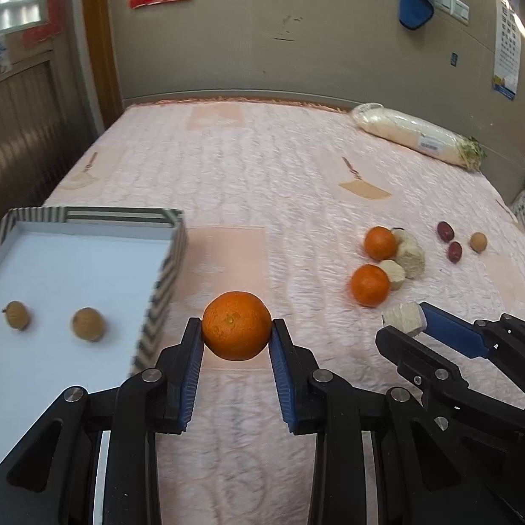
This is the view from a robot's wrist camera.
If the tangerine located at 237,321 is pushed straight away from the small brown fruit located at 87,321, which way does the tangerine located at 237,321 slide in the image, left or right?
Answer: right
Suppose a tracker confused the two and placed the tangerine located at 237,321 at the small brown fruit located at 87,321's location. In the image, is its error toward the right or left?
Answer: left
